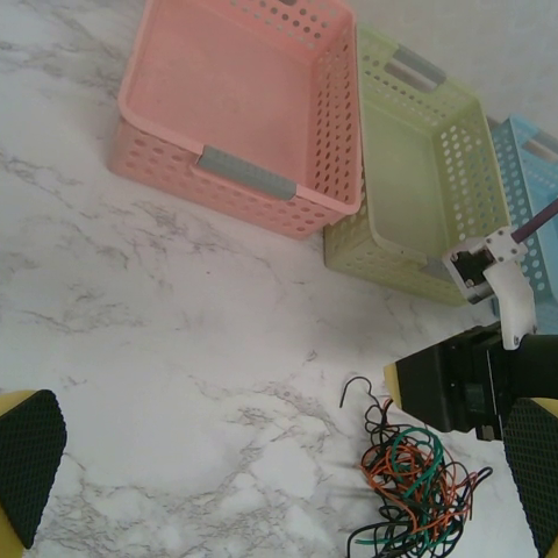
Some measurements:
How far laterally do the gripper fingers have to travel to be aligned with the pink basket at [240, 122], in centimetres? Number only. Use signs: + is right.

-5.1

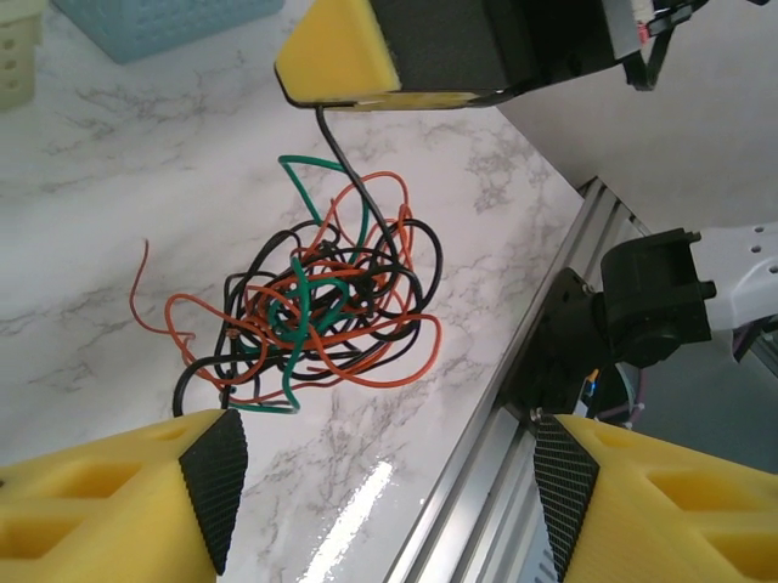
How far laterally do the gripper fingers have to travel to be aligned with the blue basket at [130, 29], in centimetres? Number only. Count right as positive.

-18.6

